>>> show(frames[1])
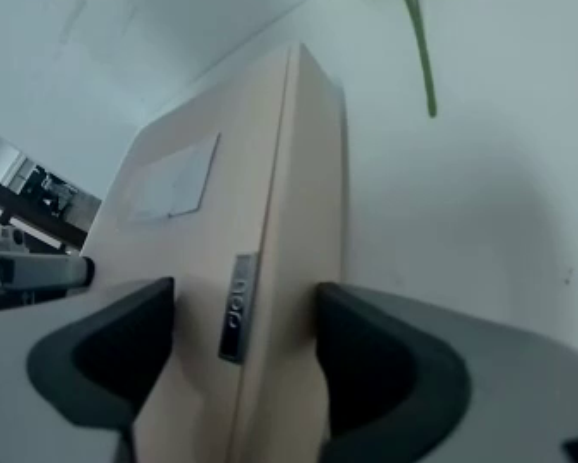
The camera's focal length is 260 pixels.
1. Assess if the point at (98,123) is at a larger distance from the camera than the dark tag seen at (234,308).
Yes.
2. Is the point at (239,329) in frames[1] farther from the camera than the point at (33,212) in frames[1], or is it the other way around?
The point at (33,212) in frames[1].
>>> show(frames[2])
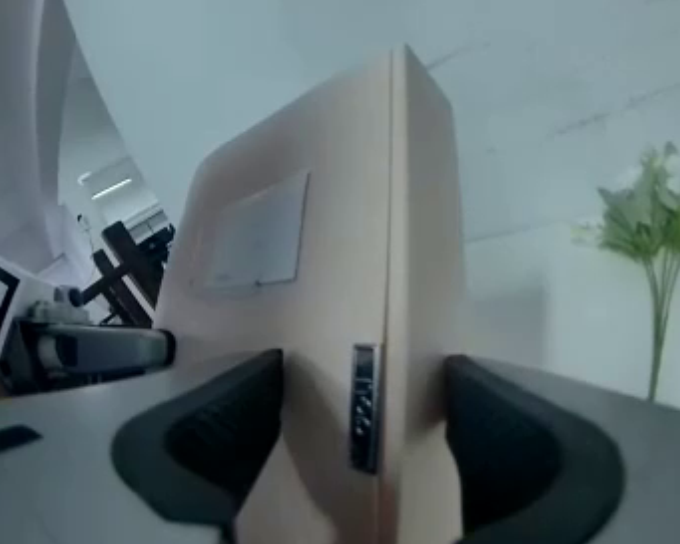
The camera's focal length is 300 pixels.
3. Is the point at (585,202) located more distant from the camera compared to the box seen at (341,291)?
Yes.
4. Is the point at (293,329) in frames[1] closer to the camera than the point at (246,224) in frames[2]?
Yes.
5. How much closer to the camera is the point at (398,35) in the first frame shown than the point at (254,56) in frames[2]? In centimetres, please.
27.8 centimeters.
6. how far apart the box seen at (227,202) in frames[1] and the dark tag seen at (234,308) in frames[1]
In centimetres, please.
Around 4.3 centimeters.
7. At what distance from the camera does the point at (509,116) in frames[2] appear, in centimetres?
Around 34.3 centimeters.
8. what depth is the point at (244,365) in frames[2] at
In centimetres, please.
Around 10.5 centimeters.
